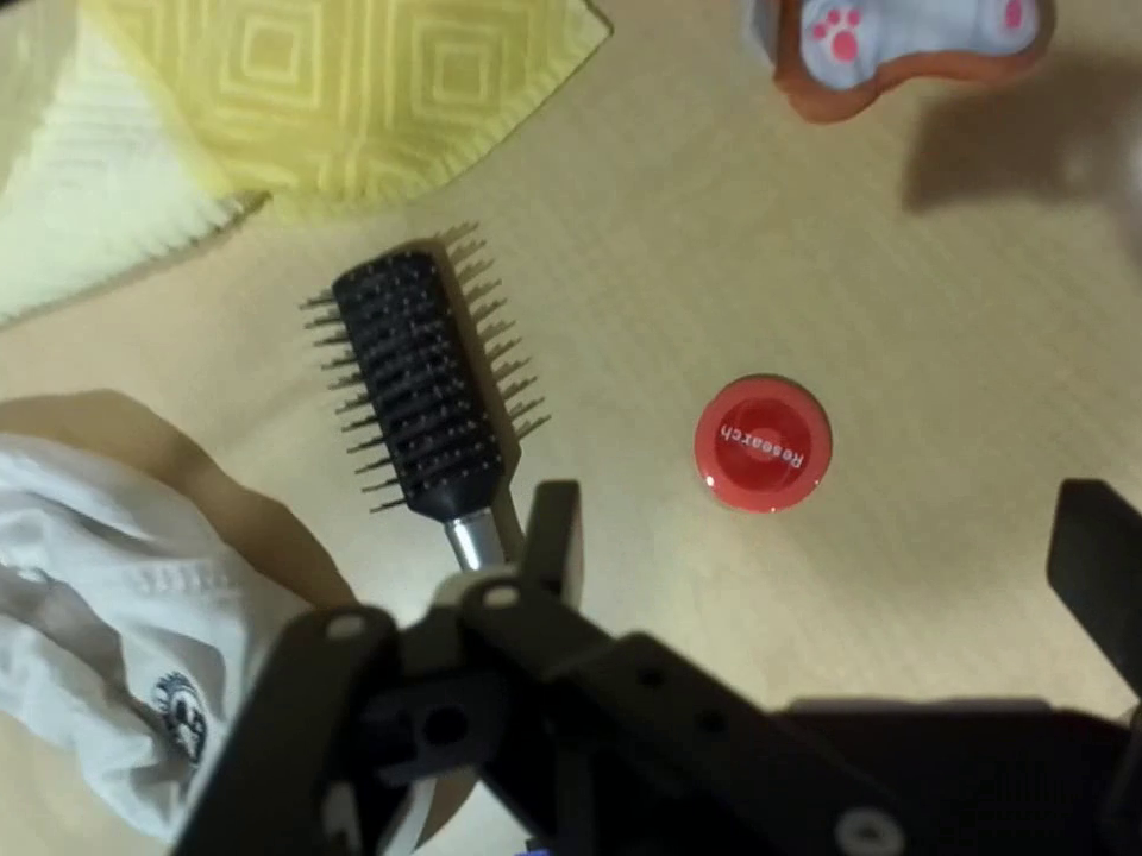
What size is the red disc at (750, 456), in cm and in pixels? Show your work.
Real size ~ 5.6 cm
Edge pixels: (714, 492), (811, 396)
Size in pixels = sqrt((811 - 714)**2 + (492 - 396)**2) = 136 px
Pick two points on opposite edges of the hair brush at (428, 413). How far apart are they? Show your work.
Real size ~ 5.2 cm
Edge pixels: (375, 434), (494, 389)
Size in pixels = sqrt((494 - 375)**2 + (434 - 389)**2) = 127 px
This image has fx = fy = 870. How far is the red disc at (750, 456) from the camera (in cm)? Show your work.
Depth = focal length * real size / size in pixels = 870 * 5.6 / 136 = 35.8 cm
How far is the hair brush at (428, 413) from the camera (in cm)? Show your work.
Depth = focal length * real size / size in pixels = 870 * 5.2 / 127 = 35.6 cm
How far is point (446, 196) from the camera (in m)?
0.371
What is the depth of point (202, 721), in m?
0.345
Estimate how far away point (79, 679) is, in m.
0.370
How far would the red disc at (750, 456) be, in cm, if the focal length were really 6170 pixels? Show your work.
Depth = focal length * real size / size in pixels = 6170 * 5.6 / 136 = 254.1 cm
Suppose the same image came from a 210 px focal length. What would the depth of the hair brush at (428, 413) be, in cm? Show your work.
Depth = focal length * real size / size in pixels = 210 * 5.2 / 127 = 8.6 cm
